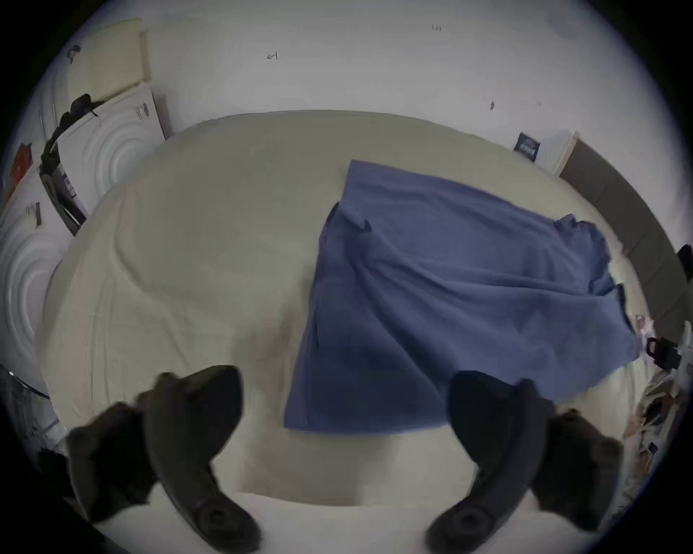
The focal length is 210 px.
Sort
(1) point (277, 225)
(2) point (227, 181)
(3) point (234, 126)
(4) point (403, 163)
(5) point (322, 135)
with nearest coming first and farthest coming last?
(1) point (277, 225) < (2) point (227, 181) < (4) point (403, 163) < (5) point (322, 135) < (3) point (234, 126)

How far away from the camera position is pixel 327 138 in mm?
375

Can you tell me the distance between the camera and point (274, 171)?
27.4 cm

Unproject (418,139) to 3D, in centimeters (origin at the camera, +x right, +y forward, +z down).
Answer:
(18.6, 43.2, -36.1)

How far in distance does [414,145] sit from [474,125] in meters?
0.659

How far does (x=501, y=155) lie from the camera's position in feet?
1.687

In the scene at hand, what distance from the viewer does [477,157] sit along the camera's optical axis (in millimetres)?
419

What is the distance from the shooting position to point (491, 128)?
2.109 ft

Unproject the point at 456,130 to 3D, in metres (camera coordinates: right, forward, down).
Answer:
(0.465, 0.638, -0.628)

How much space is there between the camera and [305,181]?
25.6 centimetres

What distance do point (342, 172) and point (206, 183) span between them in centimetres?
22.1

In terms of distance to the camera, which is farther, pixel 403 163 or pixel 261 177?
pixel 403 163

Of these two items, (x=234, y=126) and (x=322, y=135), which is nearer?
(x=322, y=135)

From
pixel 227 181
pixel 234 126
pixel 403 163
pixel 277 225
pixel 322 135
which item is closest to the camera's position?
pixel 277 225

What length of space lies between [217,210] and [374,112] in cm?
78.4

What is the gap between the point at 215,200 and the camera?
0.230 m

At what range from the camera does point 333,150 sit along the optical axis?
328 millimetres

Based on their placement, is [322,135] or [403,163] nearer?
[403,163]

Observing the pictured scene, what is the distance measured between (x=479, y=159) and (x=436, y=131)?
23.0cm

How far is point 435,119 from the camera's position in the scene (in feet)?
2.215

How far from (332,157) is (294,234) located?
0.199 m

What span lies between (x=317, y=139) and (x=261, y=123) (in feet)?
0.992

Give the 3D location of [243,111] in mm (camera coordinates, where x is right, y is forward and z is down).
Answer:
(-474, 654, -765)
